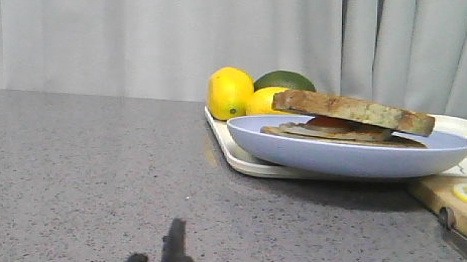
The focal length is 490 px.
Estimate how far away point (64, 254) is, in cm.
31.4
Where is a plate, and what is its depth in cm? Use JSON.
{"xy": [324, 157], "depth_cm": 39.5}
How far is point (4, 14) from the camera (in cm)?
71.7
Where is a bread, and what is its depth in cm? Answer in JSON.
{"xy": [302, 102], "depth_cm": 43.3}
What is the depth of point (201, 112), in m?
0.713
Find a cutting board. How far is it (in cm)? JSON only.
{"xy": [432, 190], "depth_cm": 41.6}
